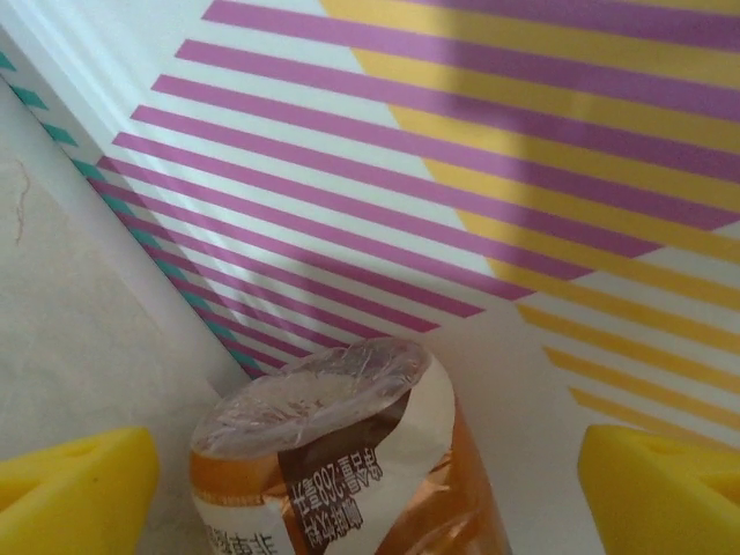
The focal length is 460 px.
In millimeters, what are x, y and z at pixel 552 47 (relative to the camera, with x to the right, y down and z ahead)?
(30, -37, 72)

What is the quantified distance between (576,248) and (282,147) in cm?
6.6

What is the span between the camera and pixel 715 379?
0.290ft

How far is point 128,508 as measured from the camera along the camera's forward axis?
84mm

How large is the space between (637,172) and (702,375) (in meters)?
0.04

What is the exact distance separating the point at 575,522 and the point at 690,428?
4.7cm

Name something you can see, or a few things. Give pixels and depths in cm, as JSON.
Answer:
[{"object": "brown-labelled bottle", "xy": [335, 428], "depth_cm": 8.0}]

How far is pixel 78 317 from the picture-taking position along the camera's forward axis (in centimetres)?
10.7

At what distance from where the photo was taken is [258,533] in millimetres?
77

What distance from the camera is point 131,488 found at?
0.09 meters

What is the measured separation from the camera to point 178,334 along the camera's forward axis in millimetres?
128

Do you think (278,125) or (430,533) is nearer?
(430,533)

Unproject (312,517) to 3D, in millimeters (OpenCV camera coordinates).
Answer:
(-8, 39, 75)

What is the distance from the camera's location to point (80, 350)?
0.344 ft

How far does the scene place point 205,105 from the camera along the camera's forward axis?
0.11m

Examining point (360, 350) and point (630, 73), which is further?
point (360, 350)

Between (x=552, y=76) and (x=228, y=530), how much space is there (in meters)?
0.10

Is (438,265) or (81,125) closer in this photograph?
(438,265)
